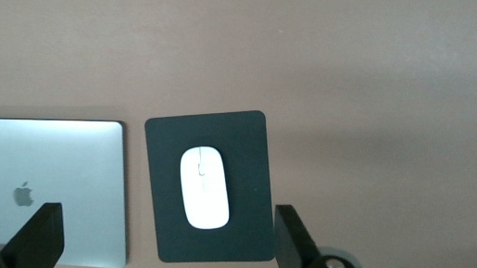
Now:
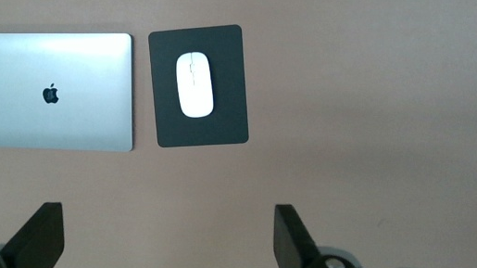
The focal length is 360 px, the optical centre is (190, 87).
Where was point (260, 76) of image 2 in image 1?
[290, 176]
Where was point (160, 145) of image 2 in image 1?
[162, 259]
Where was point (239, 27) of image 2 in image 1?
[261, 113]
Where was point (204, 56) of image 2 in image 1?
[216, 151]
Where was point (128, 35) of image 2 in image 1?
[119, 124]
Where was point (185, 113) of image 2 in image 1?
[193, 224]
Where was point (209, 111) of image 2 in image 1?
[224, 222]
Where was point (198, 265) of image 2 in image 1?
out of view
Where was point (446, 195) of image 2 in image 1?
out of view
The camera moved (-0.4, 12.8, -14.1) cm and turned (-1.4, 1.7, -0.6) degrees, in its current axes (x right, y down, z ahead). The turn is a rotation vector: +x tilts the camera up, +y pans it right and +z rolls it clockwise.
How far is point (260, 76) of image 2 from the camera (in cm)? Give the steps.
Same point in image 1: (290, 176)
Lens distortion: small
Corrected for the turn = (290, 176) rotated by (1.4, -1.7, 0.6) degrees = (277, 167)
Disparity in y = 167 - 76 = 91 px
Pixels from centre = 167 - 87 = 80 px
Depth = (focal length * move down - pixels from centre * move ahead) / disparity = (360 * 12.8 - 80 * (-14.1)) / 91 = (4608 - (-1128)) / 91 = 5736 / 91 = 63.0 cm
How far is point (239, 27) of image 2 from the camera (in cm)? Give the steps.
Same point in image 1: (261, 113)
Lens distortion: small
Corrected for the turn = (261, 113) rotated by (1.4, -1.7, 0.6) degrees = (250, 105)
Disparity in y = 105 - 27 = 78 px
Pixels from centre = 105 - 87 = 18 px
Depth = (focal length * move down - pixels from centre * move ahead) / disparity = (360 * 12.8 - 18 * (-14.1)) / 78 = (4608 - (-253.8)) / 78 = 4861.8 / 78 = 62.3 cm
